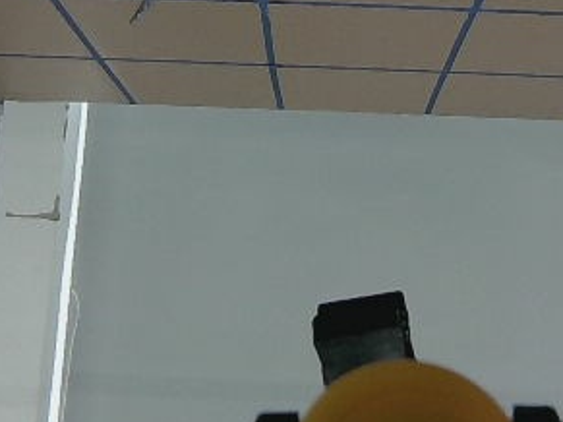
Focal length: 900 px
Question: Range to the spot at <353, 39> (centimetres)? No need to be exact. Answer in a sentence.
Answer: From the lens, the spot at <353, 39> is about 112 cm away.

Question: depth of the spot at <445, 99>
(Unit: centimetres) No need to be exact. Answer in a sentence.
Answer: The camera is separated from the spot at <445, 99> by 138 cm.

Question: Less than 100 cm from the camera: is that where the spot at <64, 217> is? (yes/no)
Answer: No.

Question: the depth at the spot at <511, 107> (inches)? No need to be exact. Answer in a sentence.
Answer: The spot at <511, 107> is at a depth of 55 in.

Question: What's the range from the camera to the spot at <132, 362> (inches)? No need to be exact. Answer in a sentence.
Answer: In this image, the depth of the spot at <132, 362> is roughly 105 in.

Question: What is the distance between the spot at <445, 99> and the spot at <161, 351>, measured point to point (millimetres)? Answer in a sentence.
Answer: The 3D distance between the spot at <445, 99> and the spot at <161, 351> comes to 1524 mm.

